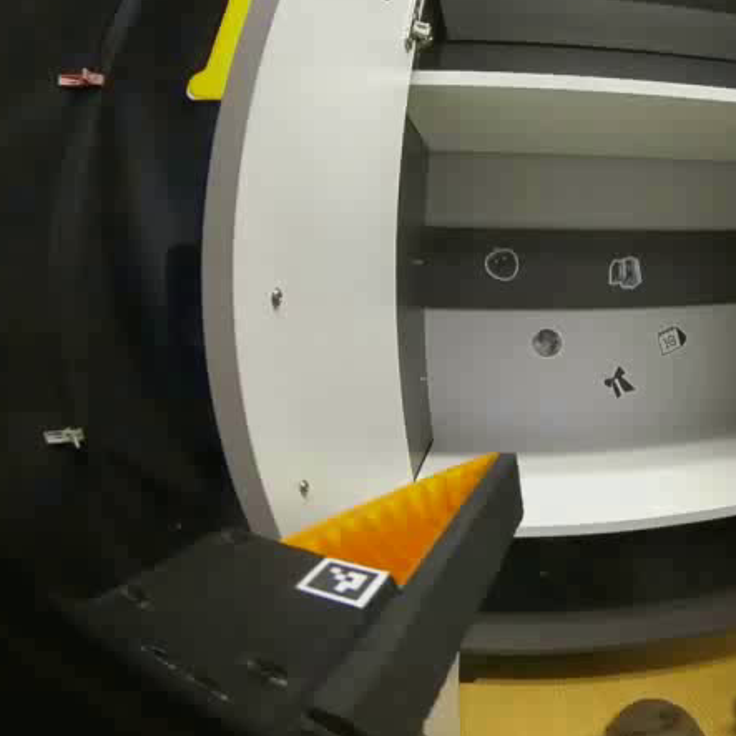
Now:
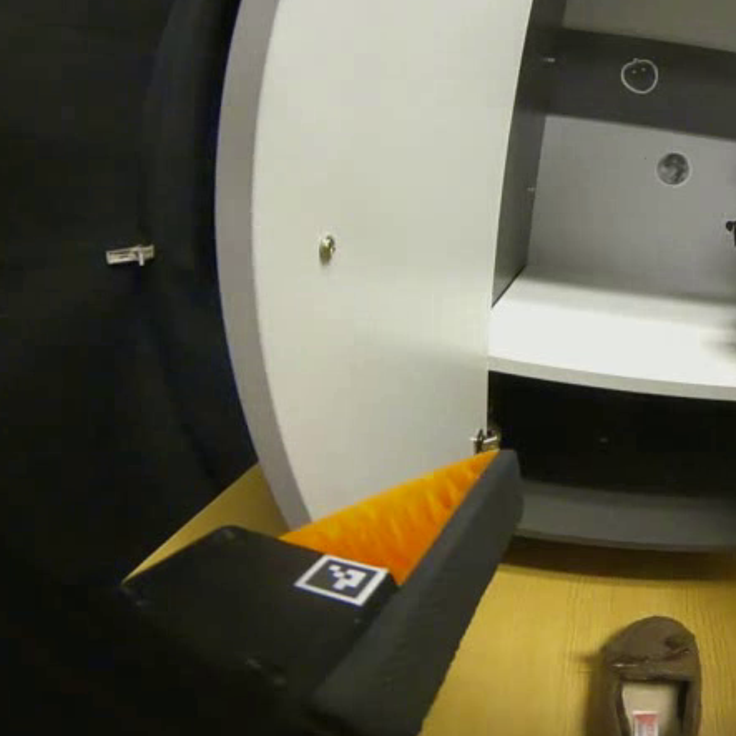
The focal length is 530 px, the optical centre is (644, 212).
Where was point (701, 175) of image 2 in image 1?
[573, 344]
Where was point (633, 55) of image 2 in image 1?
[494, 246]
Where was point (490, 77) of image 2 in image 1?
[378, 312]
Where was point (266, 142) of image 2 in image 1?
[260, 432]
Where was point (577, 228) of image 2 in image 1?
[470, 408]
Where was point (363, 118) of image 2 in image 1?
[305, 391]
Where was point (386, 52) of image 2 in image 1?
[308, 337]
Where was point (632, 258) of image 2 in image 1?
[528, 423]
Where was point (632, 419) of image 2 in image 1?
[566, 561]
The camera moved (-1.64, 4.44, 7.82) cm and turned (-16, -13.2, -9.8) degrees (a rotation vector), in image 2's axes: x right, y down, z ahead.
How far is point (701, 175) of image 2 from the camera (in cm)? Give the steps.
Match in image 1: (573, 344)
Lens distortion: too large to triangulate
Depth by eye ≈ 62.8 cm
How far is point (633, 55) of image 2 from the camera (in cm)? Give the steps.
Match in image 1: (494, 246)
Lens distortion: too large to triangulate
Depth by eye ≈ 60.3 cm
